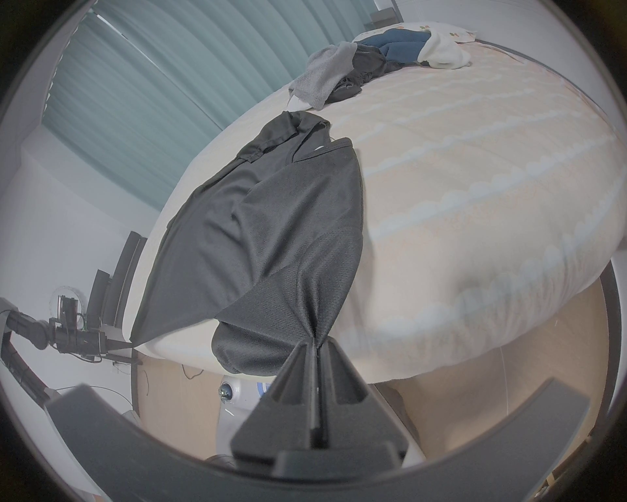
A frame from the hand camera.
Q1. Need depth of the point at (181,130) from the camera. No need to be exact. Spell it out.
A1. one hundred fifteen centimetres

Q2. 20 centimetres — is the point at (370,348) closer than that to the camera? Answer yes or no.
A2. yes

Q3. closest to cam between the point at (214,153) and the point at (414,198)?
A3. the point at (414,198)

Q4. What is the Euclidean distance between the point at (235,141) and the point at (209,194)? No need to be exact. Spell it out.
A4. thirty-six centimetres

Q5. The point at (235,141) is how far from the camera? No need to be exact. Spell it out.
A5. fifty-five centimetres

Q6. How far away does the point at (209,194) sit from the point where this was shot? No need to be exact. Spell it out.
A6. thirty-four centimetres

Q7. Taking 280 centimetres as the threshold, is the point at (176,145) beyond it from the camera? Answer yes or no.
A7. no

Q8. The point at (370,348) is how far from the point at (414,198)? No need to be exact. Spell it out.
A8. thirteen centimetres

